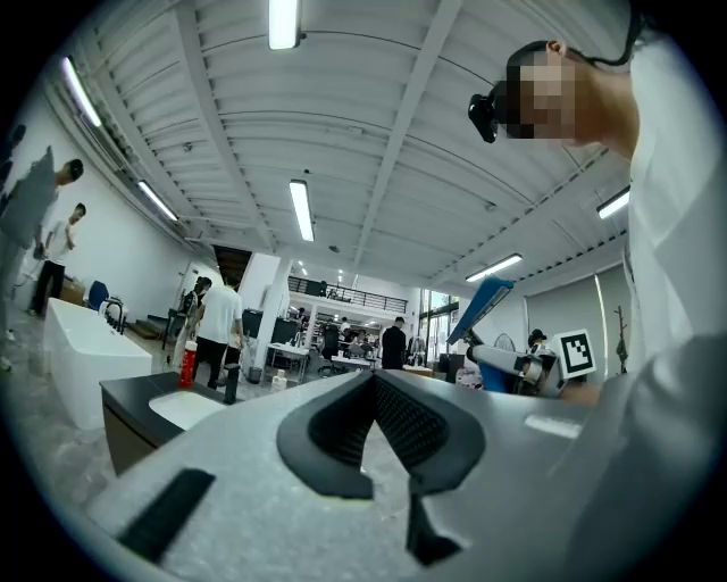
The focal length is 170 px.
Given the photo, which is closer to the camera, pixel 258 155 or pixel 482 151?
pixel 482 151

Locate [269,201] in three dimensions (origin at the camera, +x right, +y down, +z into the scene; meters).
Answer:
(-1.553, -1.403, 2.346)

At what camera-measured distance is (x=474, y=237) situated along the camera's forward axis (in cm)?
237.4

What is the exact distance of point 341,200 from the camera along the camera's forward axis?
2.199 metres

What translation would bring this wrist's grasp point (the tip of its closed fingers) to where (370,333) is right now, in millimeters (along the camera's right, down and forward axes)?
(123, 1491, 5761)

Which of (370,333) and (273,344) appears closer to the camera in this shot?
(273,344)

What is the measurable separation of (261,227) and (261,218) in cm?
17.7

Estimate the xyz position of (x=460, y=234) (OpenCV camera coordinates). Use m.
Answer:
(1.449, -0.852, 2.403)

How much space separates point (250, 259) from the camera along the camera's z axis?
3.548 meters

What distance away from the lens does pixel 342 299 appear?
5.715m

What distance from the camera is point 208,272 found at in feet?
15.046

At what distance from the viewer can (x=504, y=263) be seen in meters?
2.265

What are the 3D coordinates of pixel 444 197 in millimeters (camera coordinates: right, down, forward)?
(939, -1121, 1829)

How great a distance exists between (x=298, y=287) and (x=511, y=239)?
18.782ft

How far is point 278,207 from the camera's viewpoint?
8.076ft

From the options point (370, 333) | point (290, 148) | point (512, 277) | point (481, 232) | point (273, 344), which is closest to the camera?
point (290, 148)

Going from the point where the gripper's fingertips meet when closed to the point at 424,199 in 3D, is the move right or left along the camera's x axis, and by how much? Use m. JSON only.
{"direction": "right", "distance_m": 0.702}

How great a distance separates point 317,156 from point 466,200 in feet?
5.920

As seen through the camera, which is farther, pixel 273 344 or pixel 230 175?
pixel 273 344

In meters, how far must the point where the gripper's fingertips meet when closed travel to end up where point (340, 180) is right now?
2.261

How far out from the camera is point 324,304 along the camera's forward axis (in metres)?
5.506

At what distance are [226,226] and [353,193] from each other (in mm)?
3263

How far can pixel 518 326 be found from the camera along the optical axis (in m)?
3.311

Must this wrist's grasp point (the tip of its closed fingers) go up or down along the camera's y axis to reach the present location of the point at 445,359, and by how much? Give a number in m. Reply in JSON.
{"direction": "down", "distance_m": 1.956}

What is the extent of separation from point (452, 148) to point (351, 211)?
155.9cm

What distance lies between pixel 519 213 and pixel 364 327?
5269 millimetres

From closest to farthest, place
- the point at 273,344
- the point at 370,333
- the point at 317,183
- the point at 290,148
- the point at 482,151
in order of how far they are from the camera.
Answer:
1. the point at 482,151
2. the point at 290,148
3. the point at 317,183
4. the point at 273,344
5. the point at 370,333
